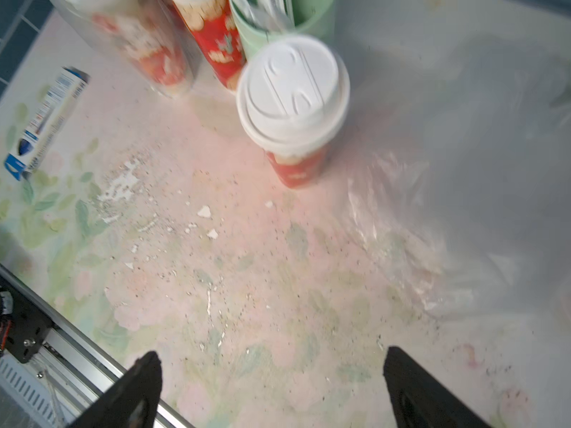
**Could you estimate how far the white-lidded cup is from the camera? Measure in centimeters.**
18.5

**The white-lidded cup width? Measure in centimeters.**
8.7

